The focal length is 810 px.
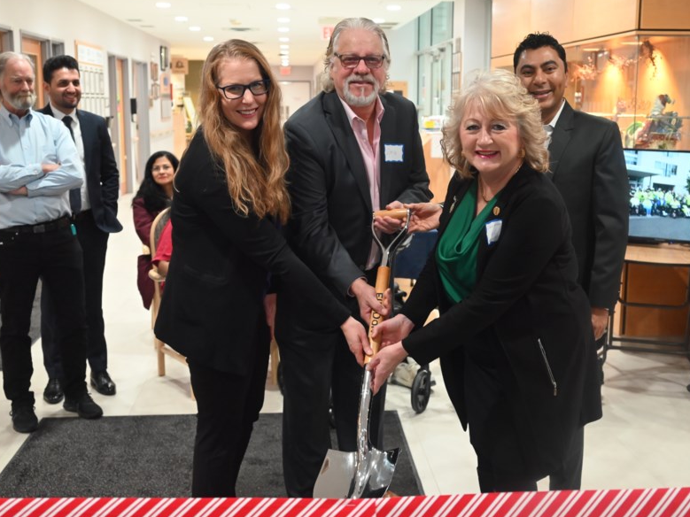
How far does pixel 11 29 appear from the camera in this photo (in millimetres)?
8072

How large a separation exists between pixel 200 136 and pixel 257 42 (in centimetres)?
1708

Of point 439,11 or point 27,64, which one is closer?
point 27,64

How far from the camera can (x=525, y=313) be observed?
6.04 ft

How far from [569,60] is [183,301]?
4.66 meters

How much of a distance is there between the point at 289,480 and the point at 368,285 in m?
0.69

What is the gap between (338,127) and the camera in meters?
2.42

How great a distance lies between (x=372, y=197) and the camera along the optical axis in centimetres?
248

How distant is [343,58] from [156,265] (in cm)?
199

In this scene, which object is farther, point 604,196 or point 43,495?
point 43,495

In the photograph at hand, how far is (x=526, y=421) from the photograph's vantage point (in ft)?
6.16

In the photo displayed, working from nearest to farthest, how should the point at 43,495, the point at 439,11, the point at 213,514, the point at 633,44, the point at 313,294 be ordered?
the point at 213,514 → the point at 313,294 → the point at 43,495 → the point at 633,44 → the point at 439,11

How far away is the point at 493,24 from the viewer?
8.02 m

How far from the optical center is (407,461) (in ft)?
11.0

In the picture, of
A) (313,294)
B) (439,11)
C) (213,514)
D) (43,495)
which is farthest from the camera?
(439,11)

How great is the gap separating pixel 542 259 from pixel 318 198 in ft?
2.59

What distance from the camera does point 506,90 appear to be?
5.91 ft

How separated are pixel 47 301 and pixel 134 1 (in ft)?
25.4

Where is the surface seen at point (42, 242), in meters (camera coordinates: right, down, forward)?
(-1.28, -0.07, 3.43)

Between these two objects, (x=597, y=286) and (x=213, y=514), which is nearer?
(x=213, y=514)

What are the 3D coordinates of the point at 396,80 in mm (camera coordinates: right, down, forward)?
(973, -3380, 15251)

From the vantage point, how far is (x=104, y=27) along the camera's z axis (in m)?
12.5

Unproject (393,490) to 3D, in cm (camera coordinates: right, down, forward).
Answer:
(19, 88, 307)
